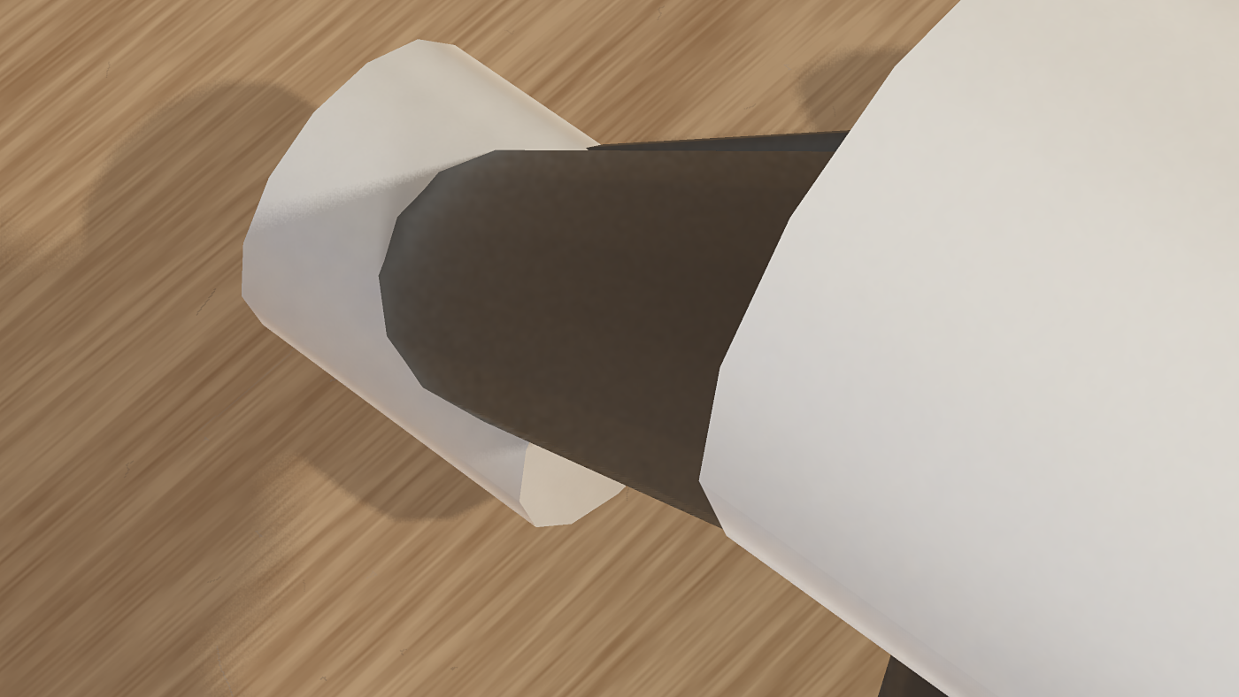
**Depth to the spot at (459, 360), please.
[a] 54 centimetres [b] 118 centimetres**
a

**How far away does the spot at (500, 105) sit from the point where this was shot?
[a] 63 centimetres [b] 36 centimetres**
a

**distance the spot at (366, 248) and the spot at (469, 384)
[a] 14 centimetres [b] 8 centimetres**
b

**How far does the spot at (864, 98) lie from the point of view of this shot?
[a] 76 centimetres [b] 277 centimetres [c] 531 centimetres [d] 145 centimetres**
a

